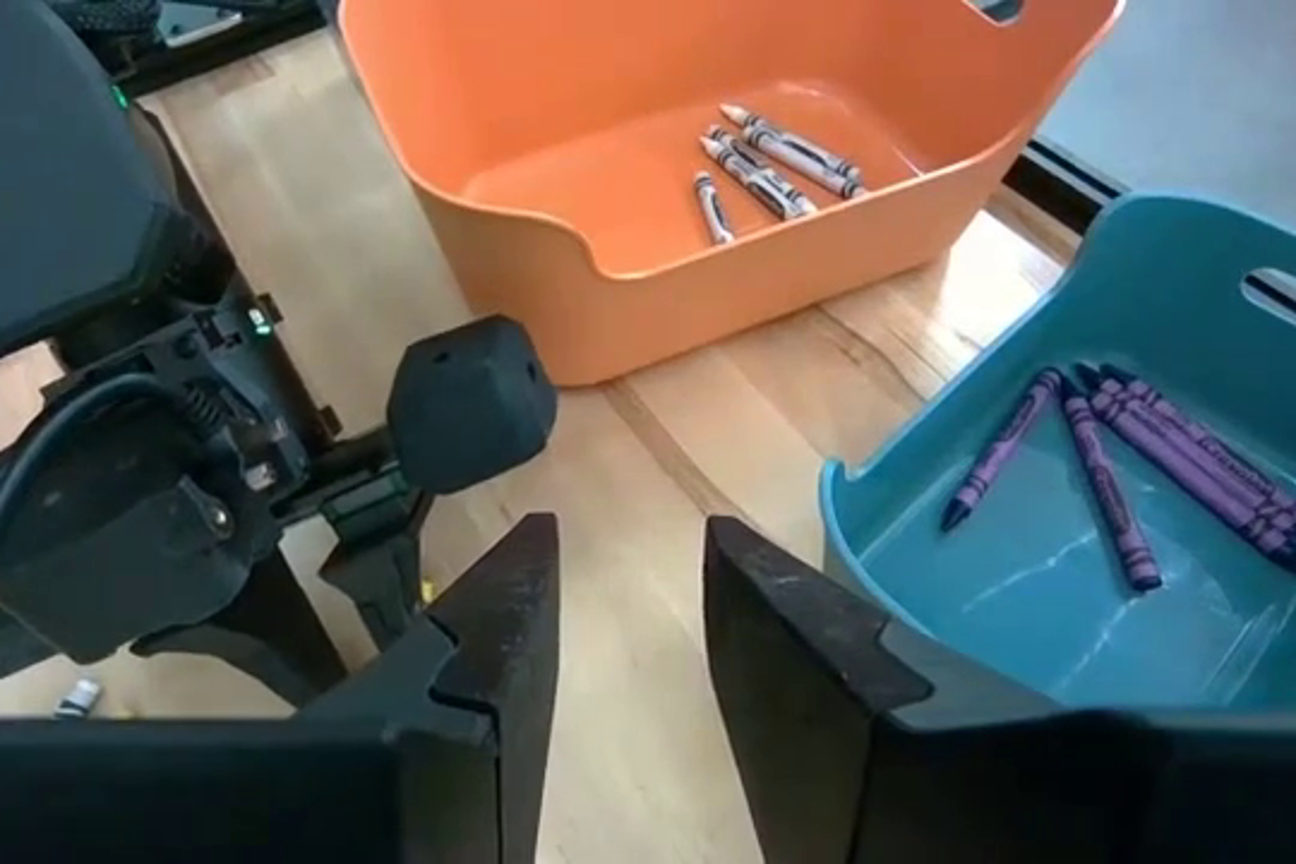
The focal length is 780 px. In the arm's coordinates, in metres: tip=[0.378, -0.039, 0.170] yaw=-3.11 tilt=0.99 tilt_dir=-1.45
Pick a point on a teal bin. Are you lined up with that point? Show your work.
Teal bin: pixel (961, 519)
Where the gripper would land if it went straight down: (670, 802)
Offset right in the picture ~ 0.115 m
Offset up in the picture ~ 0.094 m
Picture right, in the arm's axes = (cos(yaw), sin(yaw)) = (cos(-3.11), sin(-3.11)) = (-1.000, -0.032)
Picture up, in the arm's axes = (-sin(yaw), cos(yaw)) = (0.032, -1.000)
Move = offset right * picture right + offset up * picture up = 0.115 * (-1.000, -0.032) + 0.094 * (0.032, -1.000) = (-0.112, -0.098) m
New position = tip + move = (0.378, -0.039) + (-0.112, -0.098) = (0.266, -0.137) m
Length of the move = sqrt((-0.112)**2 + (-0.098)**2) = 0.149 m
Lined up (within 0.02 m)? 0.149 >= 0.02, so no
